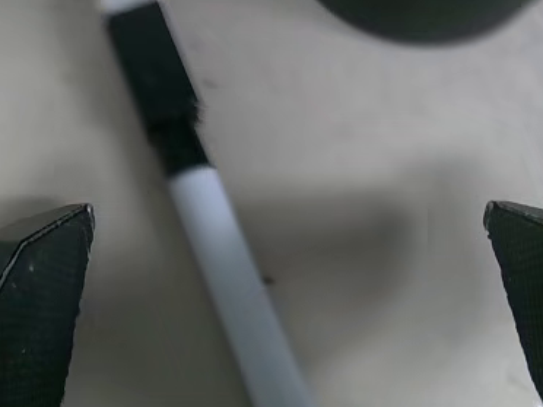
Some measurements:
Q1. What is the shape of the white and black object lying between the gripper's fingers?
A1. It is long, thin and straight, like a stick.

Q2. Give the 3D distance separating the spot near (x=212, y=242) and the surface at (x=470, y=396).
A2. Best guess: 0.055 m.

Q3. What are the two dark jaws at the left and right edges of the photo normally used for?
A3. They are normally used for gripping and holding objects.

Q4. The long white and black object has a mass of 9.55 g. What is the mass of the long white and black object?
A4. 9.55 g

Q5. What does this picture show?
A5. A blurry close-up of a long white and black stick-like object on a pale surface between two dark gripper fingers, with part of a dark rounded object at the top.

